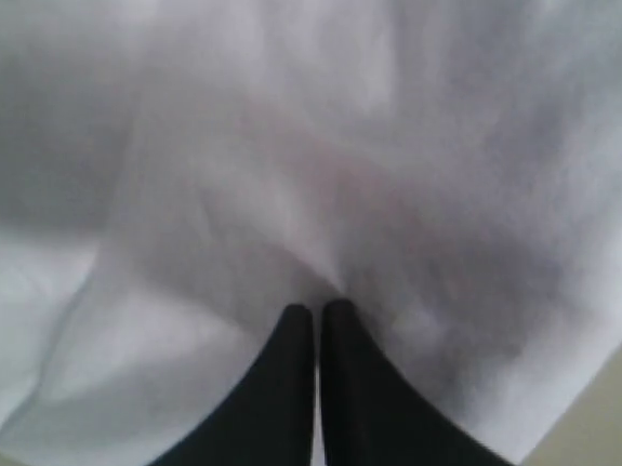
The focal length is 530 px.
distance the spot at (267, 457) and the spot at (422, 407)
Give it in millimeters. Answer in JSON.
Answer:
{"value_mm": 25}
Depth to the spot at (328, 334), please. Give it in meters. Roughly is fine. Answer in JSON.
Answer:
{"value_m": 0.11}
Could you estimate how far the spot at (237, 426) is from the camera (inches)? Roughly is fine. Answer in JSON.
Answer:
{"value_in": 3}
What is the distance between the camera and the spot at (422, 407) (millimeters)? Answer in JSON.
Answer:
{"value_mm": 78}
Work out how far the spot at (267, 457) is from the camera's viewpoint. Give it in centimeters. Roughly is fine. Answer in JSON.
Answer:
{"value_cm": 6}
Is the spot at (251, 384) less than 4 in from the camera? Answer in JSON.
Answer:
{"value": true}
